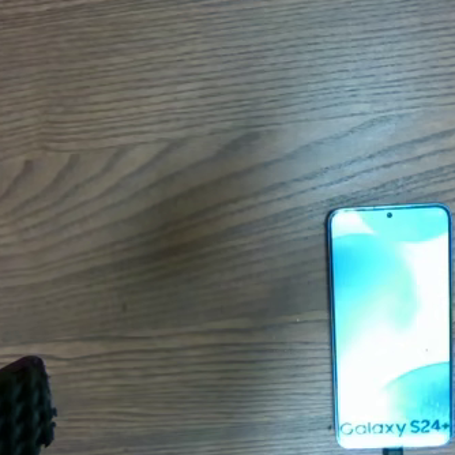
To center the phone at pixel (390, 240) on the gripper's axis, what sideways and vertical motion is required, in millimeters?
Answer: Right 77 millimeters, then down 56 millimeters.
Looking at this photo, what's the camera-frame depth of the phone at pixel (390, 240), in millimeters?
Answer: Around 272 millimeters.
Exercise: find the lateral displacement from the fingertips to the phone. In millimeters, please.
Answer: Right 77 millimeters.
